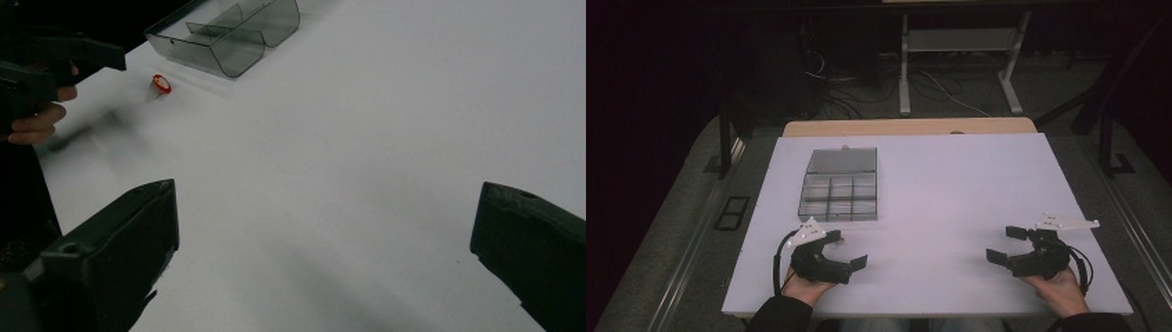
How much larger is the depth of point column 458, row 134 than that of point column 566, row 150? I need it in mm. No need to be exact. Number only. 29
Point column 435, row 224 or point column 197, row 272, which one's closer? point column 435, row 224
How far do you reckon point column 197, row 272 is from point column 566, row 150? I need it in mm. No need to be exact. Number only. 210
